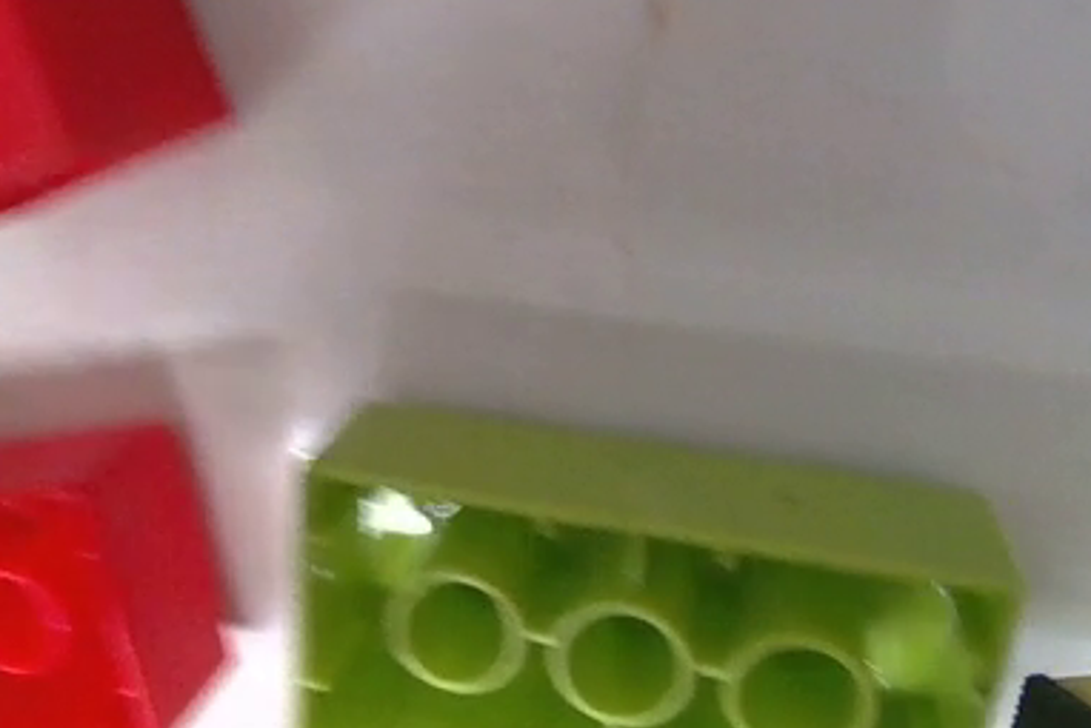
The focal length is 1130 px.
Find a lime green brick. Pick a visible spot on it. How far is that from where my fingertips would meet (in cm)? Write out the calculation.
Where the fingertips would meet: pixel (470, 723), depth ≈ 9.4 cm
Lime green brick: pixel (749, 652), depth ≈ 10.1 cm
Ahead = object depth − fingertip depth = 10.1 − 9.4 = 0.7 cm
Right of the fingertips ≈ 2.5 cm
Down from the fingertips ≈ -0.4 cm
Total distance = √(ahead² + right² + down²) = √(0.7² + 2.5² + (-0.4)²) = 2.6 cm
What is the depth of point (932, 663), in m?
0.104
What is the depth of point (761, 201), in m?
0.110
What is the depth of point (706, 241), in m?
0.112
